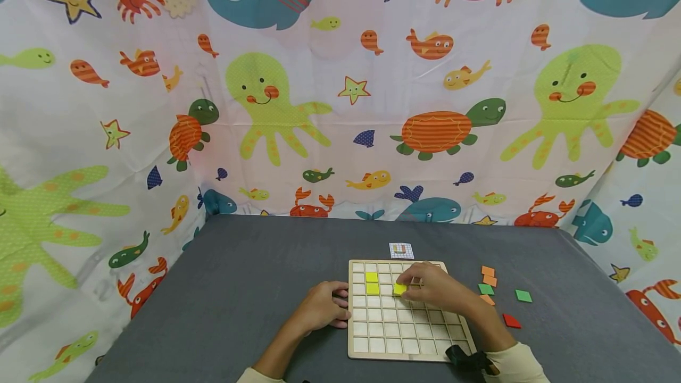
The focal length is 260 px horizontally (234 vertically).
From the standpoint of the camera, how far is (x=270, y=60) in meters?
0.513

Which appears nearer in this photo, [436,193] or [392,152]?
[392,152]

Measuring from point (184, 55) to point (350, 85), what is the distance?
13.77 inches

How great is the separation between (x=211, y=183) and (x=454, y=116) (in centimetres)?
65.3

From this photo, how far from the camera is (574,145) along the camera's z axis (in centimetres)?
56.6

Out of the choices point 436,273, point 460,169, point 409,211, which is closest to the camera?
point 436,273

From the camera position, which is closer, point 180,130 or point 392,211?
point 180,130

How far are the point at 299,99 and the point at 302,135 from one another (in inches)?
3.51

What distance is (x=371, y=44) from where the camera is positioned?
0.479m

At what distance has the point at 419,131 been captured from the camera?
1.903 ft

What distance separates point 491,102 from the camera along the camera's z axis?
1.718 ft

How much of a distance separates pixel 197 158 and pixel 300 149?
299mm

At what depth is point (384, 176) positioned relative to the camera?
2.164ft

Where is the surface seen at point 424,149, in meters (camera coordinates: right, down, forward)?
(0.200, -0.110, 0.605)

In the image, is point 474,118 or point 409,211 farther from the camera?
point 409,211

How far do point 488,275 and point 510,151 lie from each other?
0.315 metres

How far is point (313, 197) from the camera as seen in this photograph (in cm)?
72.7

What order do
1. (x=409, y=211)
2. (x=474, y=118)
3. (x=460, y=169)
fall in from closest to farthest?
1. (x=474, y=118)
2. (x=460, y=169)
3. (x=409, y=211)

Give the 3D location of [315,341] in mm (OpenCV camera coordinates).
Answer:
(-42, 299, 465)

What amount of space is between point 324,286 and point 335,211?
0.967 feet

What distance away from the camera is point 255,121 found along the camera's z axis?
0.594 meters

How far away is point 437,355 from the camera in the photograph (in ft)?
1.454

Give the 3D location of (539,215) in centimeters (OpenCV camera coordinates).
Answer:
(53.9, 7.1, 69.4)
